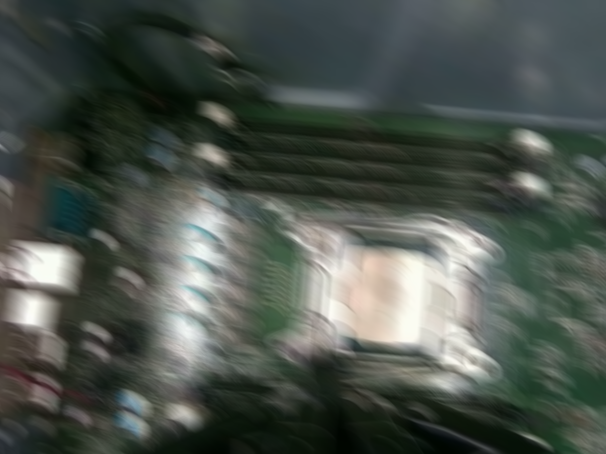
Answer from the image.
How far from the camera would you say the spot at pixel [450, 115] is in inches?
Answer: Roughly 7.4 in.
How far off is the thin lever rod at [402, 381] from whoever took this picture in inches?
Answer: Roughly 6.8 in.
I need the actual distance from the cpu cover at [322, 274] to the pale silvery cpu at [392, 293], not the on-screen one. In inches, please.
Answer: Roughly 1.3 in.
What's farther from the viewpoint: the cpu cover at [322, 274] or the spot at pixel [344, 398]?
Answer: The cpu cover at [322, 274].
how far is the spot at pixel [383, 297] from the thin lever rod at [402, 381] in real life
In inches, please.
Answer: Roughly 1.6 in.
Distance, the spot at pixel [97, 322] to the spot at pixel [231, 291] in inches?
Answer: Roughly 2.6 in.
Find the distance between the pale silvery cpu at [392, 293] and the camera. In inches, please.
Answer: Roughly 6.8 in.
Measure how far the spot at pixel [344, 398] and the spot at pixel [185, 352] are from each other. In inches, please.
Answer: Roughly 3.6 in.
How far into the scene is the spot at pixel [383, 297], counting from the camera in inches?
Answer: Roughly 6.8 in.
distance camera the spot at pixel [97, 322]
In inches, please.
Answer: Roughly 7.0 in.
